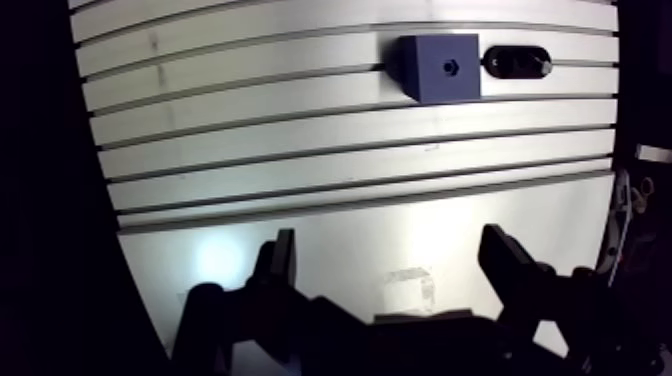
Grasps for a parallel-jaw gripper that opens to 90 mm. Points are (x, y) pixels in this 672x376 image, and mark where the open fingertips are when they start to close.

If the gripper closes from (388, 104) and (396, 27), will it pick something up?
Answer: No

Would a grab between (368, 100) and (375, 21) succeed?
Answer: No

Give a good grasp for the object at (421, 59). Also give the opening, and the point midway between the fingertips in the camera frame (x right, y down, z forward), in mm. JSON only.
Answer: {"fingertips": [[429, 28], [433, 105]], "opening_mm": 90, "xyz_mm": [126, -143, 411]}

